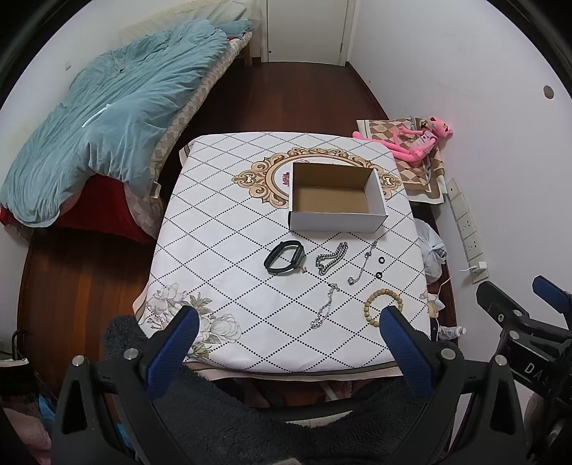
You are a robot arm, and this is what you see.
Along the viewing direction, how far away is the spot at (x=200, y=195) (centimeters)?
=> ~46.3cm
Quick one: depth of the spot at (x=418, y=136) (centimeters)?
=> ~81.3cm
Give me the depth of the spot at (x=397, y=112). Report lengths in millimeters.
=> ~1110mm
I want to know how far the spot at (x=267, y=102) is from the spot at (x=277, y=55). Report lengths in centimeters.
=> ~108.1cm
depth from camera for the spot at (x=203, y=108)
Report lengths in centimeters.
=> ~136.7cm
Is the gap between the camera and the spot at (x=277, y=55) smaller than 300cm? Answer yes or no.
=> yes
